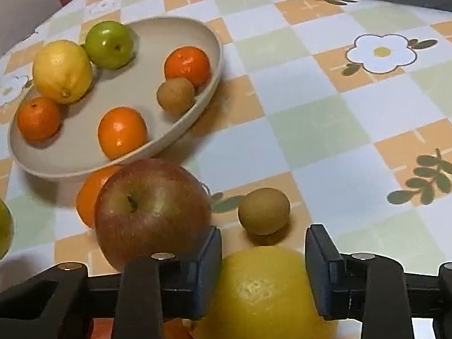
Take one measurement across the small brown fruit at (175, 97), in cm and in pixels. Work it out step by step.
Actual size ≈ 2.7 cm
Edges: (175, 78), (175, 115)
Apparent size = 115 - 78 = 37 px
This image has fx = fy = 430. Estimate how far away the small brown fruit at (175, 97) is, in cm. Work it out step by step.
Distance from the camera = focal length * actual size / apparent size = 430 * 2.7 / 37 = 31.4 cm
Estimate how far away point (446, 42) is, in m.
0.327
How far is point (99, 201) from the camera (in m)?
0.210
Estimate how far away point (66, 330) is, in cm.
6.5
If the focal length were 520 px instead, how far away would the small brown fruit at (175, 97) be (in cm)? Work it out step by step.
Distance from the camera = focal length * actual size / apparent size = 520 * 2.7 / 37 = 37.9 cm
